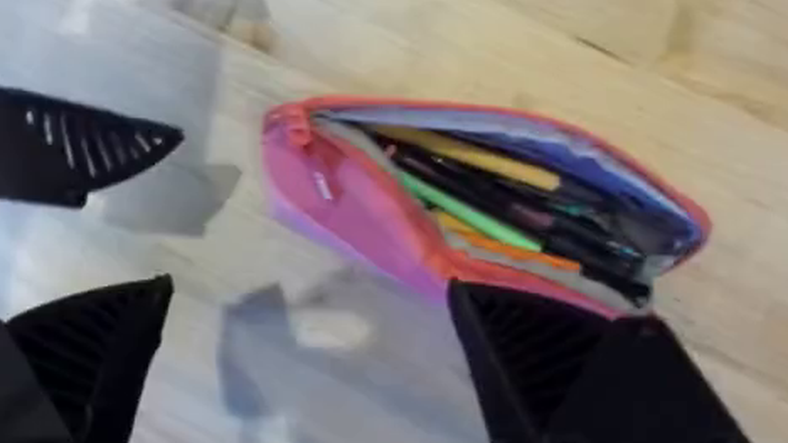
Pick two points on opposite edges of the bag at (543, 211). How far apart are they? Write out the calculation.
Actual size ≈ 21.5 cm
Opposite edges: (270, 180), (710, 230)
Size in the image = √((710 − 270)² + (230 − 180)²) = 443 px
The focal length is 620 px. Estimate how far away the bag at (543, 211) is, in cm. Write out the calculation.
Depth = focal length × actual size / size in the image = 620 × 21.5 / 443 = 30.1 cm
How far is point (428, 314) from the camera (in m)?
0.367
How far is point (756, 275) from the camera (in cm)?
34.9
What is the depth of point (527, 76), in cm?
37.1
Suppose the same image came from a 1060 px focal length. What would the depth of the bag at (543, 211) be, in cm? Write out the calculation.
Depth = focal length × actual size / size in the image = 1060 × 21.5 / 443 = 51.4 cm
